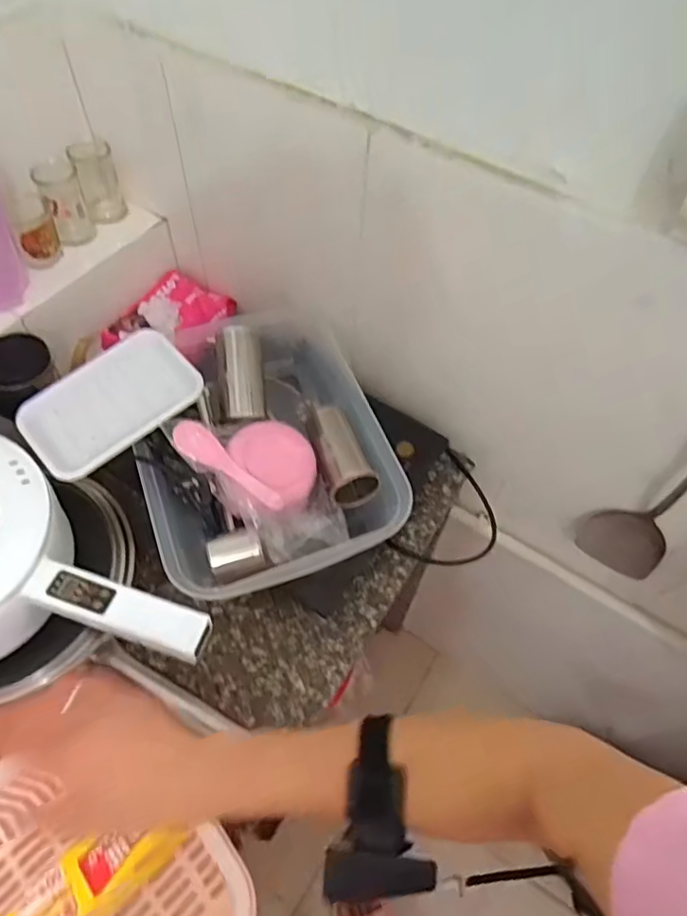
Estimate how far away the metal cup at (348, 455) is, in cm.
68.6
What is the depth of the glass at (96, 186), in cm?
77.9
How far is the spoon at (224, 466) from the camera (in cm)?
62.8
